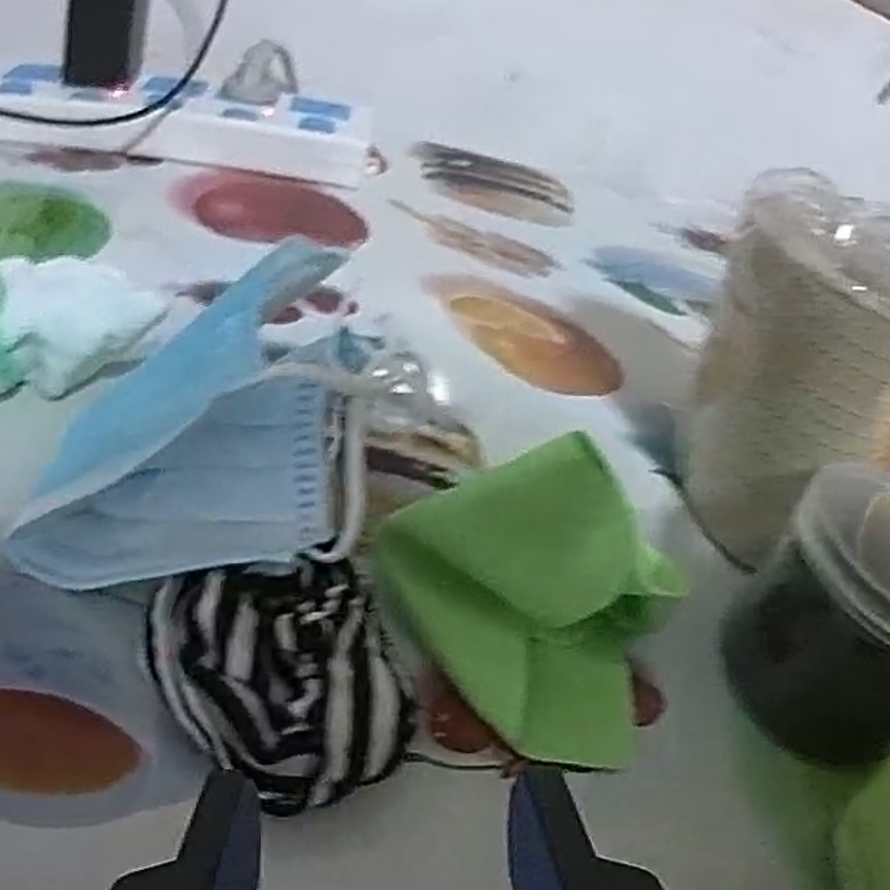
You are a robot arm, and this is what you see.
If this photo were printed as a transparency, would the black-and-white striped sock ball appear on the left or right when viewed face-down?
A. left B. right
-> B
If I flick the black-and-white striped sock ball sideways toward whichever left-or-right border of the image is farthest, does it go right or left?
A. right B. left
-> A
